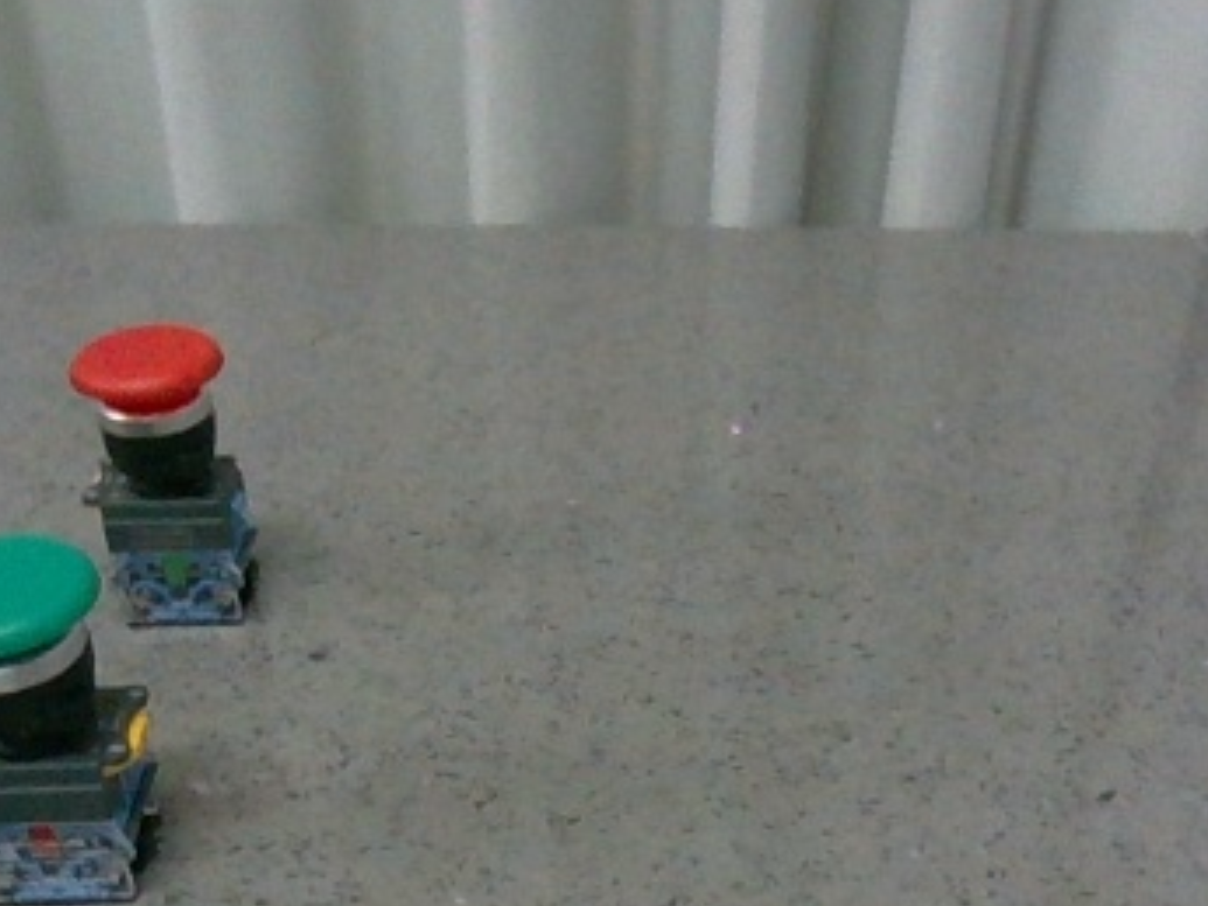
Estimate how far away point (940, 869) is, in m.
0.311
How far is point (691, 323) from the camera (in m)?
0.569
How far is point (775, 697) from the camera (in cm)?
36.2
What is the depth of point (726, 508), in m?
0.442
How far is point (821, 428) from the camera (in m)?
0.487
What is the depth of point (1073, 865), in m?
0.312
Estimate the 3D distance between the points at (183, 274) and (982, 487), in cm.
36.2
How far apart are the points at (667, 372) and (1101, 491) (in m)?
0.166
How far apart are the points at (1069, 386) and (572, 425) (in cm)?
19.3
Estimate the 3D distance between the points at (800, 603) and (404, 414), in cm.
17.4
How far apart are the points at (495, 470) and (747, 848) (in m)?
0.190
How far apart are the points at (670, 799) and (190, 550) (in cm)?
14.8
